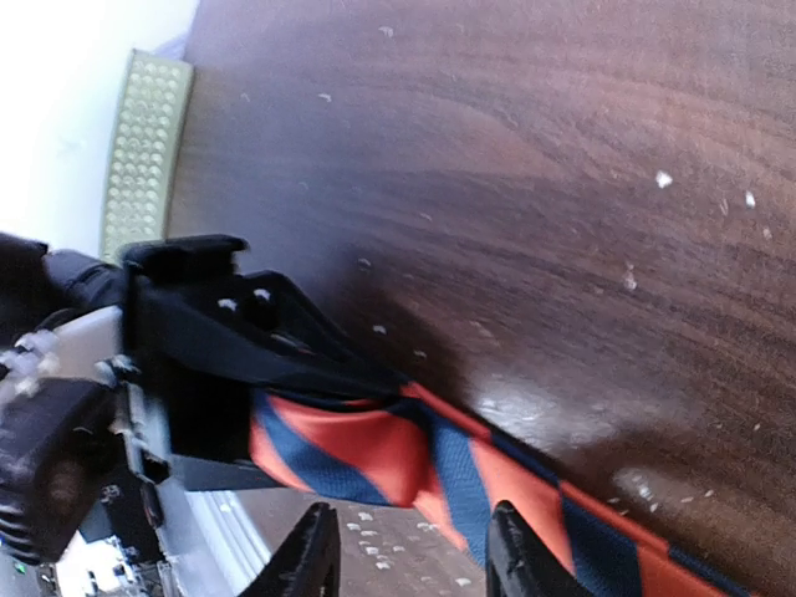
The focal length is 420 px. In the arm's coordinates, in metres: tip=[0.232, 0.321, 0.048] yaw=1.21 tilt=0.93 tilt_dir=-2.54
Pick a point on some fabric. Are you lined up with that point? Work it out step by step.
Fabric: pixel (411, 450)
Spot straight below the gripper: (488, 487)
Gap right in the image ≈ -0.022 m
Gap up in the image ≈ 0.010 m
Image right, in the arm's axes = (cos(yaw), sin(yaw)) = (cos(1.21), sin(1.21)) = (0.353, 0.936)
Image up, in the arm's axes = (-sin(yaw), cos(yaw)) = (-0.936, 0.353)
Move = gap right * image right + gap up * image up = -0.022 * (0.353, 0.936) + 0.010 * (-0.936, 0.353) = (-0.017, -0.017) m
Target = tip + move = (0.232, 0.321) + (-0.017, -0.017) = (0.215, 0.304) m
Length of the move = sqrt((-0.017)^2 + (-0.017)^2) = 0.024 m
Lined up (within 0.02 m)? 0.024 >= 0.02, so no
